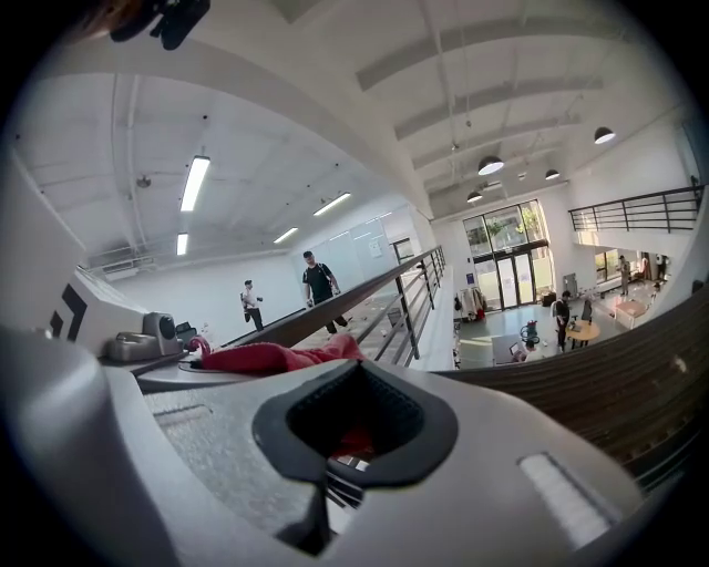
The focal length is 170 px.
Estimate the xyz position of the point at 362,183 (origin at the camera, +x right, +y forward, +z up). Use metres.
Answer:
(0.053, 4.371, 2.690)

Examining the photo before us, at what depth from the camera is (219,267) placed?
4.34 metres

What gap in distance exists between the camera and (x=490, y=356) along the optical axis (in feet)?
12.71

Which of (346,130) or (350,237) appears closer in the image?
(346,130)

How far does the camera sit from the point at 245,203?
3.61 meters

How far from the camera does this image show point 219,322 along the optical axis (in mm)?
4100

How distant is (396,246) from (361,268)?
3.31 m

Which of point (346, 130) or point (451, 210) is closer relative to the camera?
point (346, 130)

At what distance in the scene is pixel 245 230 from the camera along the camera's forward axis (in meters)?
4.92

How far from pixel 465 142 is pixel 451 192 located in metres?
2.62

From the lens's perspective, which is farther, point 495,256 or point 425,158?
point 495,256

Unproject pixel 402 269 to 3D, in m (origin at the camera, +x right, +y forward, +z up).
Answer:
(0.370, 1.452, 0.074)

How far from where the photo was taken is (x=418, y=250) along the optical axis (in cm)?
665.3

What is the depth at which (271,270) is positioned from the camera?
18.555 ft

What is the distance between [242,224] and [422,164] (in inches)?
223.45

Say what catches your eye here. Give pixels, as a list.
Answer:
- cloth (278, 358)
- handrail (620, 389)

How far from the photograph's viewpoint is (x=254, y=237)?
5152mm

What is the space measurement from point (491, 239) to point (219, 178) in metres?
8.59
